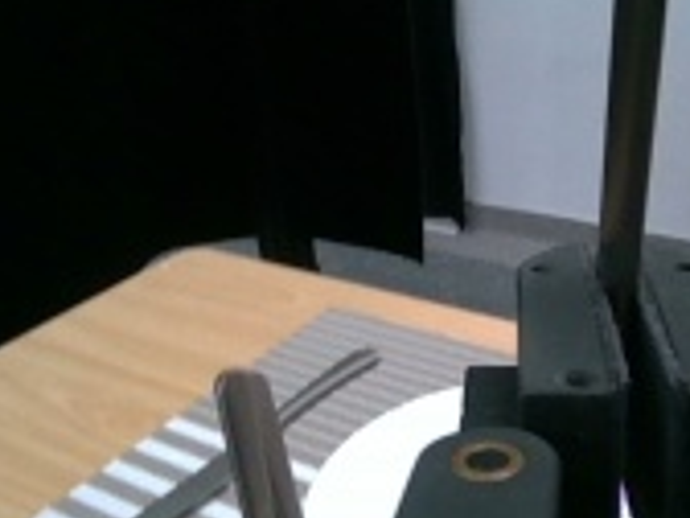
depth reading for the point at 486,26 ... 2.02 metres
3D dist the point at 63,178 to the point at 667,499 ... 1.39 metres
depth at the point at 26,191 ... 1.36 metres
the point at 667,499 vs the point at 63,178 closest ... the point at 667,499
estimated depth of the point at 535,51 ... 1.96 metres
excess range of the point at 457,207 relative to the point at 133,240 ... 0.77 metres
